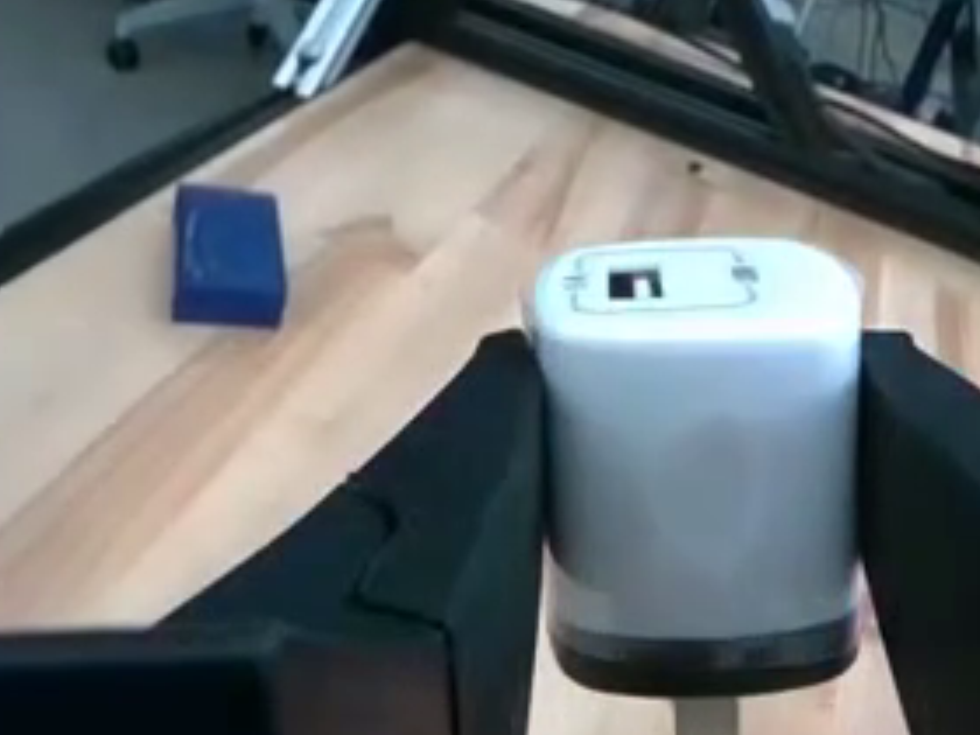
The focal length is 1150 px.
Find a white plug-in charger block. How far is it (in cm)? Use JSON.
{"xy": [691, 442], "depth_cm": 9.8}
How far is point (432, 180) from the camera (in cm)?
49.7
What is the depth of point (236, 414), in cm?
33.4
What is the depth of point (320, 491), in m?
0.318
